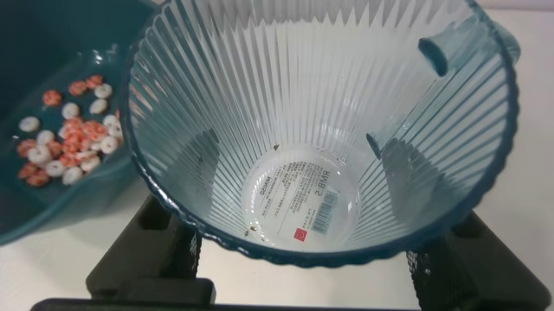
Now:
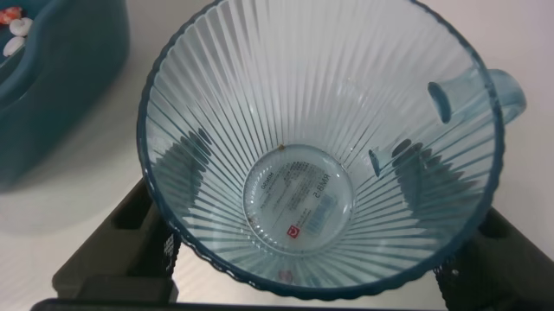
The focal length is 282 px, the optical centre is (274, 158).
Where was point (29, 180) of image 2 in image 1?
[110, 208]
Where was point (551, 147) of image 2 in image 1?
[502, 189]
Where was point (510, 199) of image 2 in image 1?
hidden
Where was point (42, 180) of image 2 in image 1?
[119, 208]
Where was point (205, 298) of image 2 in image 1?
[240, 298]
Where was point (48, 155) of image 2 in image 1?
[124, 189]
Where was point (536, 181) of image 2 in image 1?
[489, 216]
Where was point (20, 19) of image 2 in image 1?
[101, 85]
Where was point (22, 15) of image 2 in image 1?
[102, 81]
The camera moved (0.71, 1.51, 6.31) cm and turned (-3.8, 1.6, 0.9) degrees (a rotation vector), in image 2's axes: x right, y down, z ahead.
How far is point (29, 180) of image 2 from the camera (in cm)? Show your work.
Same point in image 1: (110, 208)
Lens distortion: small
With the camera's turn undone = (110, 208) rotated by (3.8, -1.6, -0.9) degrees = (102, 192)
Disparity in x = 102 - 29 = 73 px
Pixels from centre = 102 - 274 = -172 px
Depth = (focal length * move right - pixels from centre * move ahead) / disparity = (282 * 0.71 - (-172) * 6.31) / 73 = (200.22 - (-1085.32)) / 73 = 1285.54 / 73 = 17.6 cm
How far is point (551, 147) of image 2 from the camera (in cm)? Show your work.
Same point in image 1: (502, 189)
Lens distortion: small
With the camera's turn undone = (502, 189) rotated by (3.8, -1.6, -0.9) degrees = (489, 166)
Disparity in x = 489 - 551 = -62 px
Pixels from centre = 489 - 274 = 215 px
Depth = (focal length * move right - pixels from centre * move ahead) / disparity = (282 * 0.71 - 215 * 6.31) / (-62) = (200.22 - 1356.65) / (-62) = -1156.43 / (-62) = 18.7 cm
